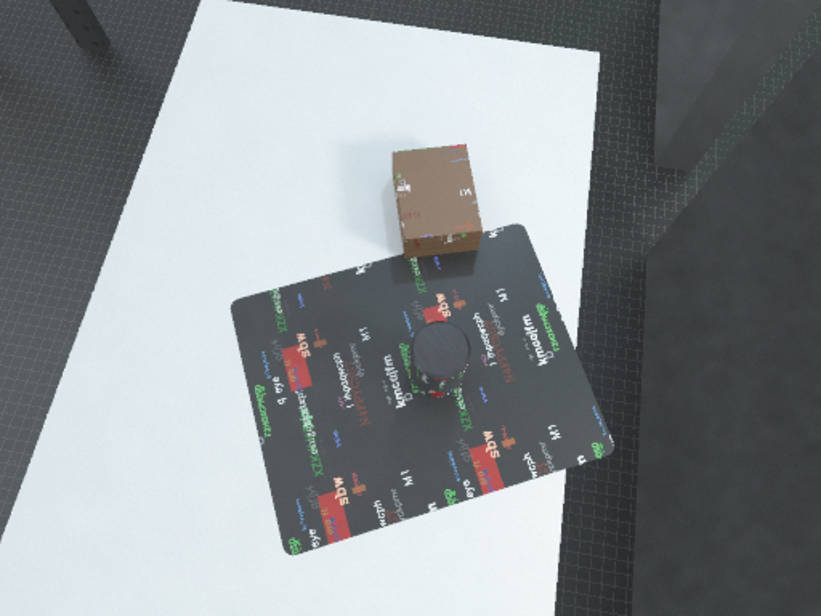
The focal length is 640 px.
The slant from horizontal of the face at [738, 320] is 90 degrees.
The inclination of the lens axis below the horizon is 69 degrees.
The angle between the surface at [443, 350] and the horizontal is 0 degrees.
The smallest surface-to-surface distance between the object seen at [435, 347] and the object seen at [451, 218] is 0.138 m.
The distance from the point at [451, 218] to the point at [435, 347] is 0.208 m.
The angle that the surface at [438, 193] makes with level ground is 0 degrees.
